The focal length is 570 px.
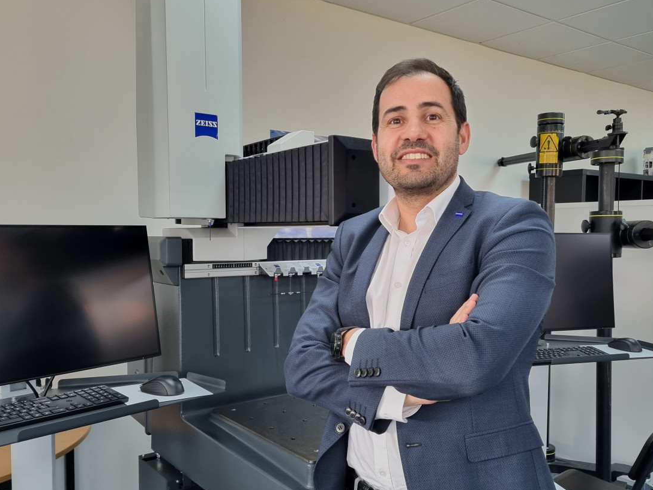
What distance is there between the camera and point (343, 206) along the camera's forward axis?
1160 mm

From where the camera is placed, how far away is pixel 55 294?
124 cm

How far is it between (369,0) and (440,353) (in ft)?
8.61

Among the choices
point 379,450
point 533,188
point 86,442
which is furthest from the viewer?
point 533,188

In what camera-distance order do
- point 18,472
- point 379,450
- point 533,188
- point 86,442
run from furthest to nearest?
point 533,188 → point 86,442 → point 18,472 → point 379,450

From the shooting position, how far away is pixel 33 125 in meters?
2.23

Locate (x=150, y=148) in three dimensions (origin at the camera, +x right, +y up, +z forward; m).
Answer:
(-0.47, 0.26, 1.53)

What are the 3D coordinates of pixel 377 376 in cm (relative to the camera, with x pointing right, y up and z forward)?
(9, -23, 97)

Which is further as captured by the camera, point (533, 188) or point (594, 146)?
point (533, 188)

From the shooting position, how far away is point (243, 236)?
156 centimetres

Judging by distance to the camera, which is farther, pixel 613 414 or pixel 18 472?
pixel 613 414

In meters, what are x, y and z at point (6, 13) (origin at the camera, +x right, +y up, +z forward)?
(-1.19, 0.86, 2.16)

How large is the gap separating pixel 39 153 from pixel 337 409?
1.77 metres

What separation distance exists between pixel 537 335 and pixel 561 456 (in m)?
2.49

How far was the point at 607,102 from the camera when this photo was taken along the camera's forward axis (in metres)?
4.74

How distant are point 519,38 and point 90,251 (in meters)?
3.28

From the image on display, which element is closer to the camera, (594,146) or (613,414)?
(594,146)

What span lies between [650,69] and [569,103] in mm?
711

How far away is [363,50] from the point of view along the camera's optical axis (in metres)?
3.27

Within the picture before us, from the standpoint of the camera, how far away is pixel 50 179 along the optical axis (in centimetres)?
227

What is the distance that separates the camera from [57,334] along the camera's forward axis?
124cm

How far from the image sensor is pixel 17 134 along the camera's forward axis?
7.22 ft

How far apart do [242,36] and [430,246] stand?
2122 millimetres
